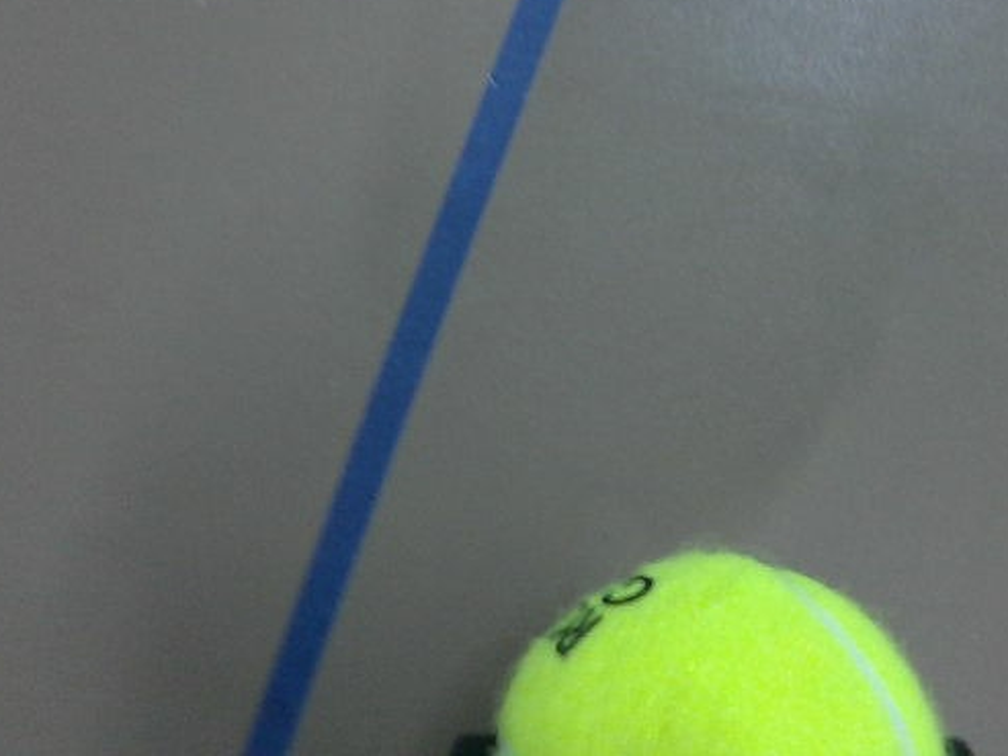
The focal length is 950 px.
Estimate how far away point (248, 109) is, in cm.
22.3
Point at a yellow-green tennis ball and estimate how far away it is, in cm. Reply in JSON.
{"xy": [716, 652], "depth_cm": 14.9}
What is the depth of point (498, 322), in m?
0.223
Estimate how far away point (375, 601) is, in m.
0.220
